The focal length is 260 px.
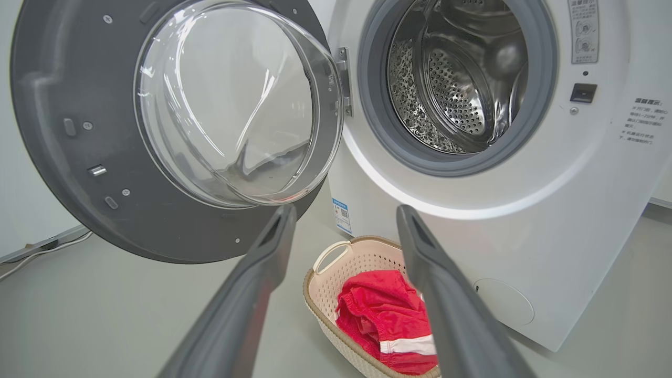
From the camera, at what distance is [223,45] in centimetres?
31.0

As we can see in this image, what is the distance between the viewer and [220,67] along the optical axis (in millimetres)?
313

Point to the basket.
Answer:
[320,273]

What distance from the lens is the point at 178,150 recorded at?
301mm

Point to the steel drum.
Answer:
(462,78)

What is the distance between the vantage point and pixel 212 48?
0.301 m

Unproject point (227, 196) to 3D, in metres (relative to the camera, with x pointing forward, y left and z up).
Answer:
(0.351, 0.145, 0.018)

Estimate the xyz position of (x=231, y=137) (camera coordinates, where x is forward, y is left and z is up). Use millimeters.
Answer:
(340, 135, 95)

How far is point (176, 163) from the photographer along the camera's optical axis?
0.996 ft

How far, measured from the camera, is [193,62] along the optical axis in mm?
291

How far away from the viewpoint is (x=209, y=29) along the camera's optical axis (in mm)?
294

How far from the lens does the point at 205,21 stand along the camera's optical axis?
0.948ft
